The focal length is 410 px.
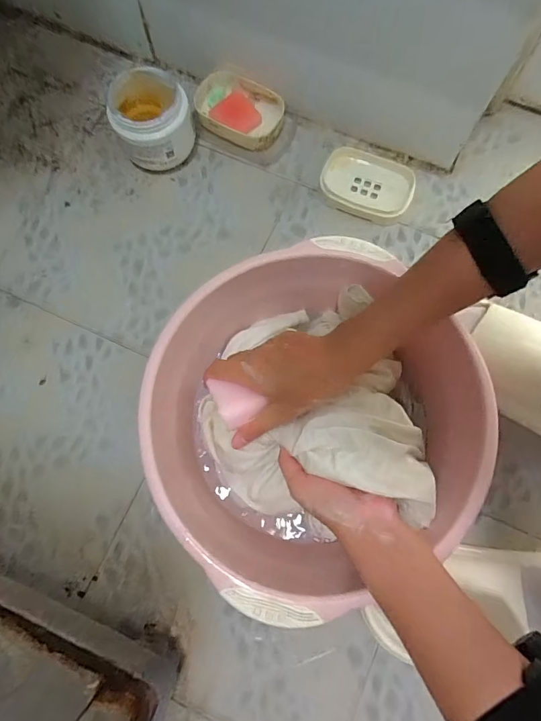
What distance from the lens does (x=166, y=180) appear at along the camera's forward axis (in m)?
0.568

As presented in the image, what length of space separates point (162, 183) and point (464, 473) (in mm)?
510

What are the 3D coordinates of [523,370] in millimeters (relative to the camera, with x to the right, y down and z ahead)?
(260, 11, 426)

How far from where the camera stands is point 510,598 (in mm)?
365

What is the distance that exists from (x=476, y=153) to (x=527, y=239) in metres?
0.381

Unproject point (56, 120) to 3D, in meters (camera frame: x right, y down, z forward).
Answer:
(-0.310, -0.348, 0.601)

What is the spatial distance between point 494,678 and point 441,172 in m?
0.560

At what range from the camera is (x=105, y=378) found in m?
0.505

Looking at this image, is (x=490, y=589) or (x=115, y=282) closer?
(x=490, y=589)

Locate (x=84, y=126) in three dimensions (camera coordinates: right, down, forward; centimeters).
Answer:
(-26.6, -33.6, 59.4)

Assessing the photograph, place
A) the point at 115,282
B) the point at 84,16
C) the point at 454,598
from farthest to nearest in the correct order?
the point at 84,16 → the point at 115,282 → the point at 454,598

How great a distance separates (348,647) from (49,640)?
288mm

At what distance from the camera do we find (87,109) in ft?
1.967

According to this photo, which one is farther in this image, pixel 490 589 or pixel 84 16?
pixel 84 16

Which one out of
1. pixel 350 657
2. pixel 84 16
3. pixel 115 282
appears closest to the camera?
pixel 350 657

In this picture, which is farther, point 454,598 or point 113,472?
point 113,472

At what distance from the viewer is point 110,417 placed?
19.47 inches

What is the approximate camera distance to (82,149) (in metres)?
0.578

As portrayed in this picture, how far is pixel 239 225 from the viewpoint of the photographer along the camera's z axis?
55.4 centimetres

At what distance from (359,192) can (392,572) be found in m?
0.458

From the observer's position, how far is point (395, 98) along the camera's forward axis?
21.42 inches

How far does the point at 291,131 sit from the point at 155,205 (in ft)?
0.712

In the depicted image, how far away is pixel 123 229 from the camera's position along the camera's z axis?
0.557m
